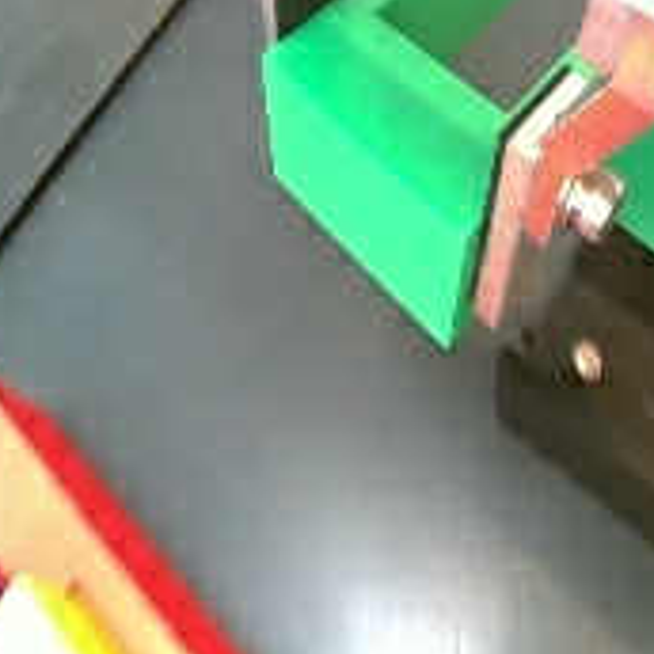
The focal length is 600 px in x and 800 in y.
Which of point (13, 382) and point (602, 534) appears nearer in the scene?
point (602, 534)

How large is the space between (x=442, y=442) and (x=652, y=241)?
0.116m

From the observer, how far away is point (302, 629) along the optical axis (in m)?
0.243

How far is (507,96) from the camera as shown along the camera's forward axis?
0.297 meters

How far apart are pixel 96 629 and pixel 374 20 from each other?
169mm

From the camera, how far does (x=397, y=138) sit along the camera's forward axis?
13.6 cm

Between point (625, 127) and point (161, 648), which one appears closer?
point (625, 127)

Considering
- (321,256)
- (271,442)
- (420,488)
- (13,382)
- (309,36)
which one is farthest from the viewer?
(13,382)

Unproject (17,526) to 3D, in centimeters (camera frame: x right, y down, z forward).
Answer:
(-11.5, 5.6, 22.9)

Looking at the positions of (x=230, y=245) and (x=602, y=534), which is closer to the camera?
(x=602, y=534)

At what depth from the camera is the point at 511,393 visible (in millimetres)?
214

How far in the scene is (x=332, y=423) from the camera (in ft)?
0.875

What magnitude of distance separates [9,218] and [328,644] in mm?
256

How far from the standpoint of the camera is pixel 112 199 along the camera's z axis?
34.4cm

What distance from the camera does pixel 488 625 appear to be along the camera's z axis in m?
0.225

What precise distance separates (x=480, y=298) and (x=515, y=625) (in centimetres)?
12.9

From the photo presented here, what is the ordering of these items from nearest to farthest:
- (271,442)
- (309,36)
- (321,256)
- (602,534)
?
(309,36) < (602,534) < (271,442) < (321,256)

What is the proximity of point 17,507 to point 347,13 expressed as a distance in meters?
0.183

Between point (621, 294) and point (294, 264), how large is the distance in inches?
5.92

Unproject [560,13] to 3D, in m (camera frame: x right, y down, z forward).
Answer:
(0.124, -0.125, 0.305)

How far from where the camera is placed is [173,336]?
0.996 feet

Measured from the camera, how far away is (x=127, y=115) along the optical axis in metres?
0.362

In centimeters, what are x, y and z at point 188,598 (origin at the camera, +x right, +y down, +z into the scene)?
(-5.6, 8.3, 24.9)
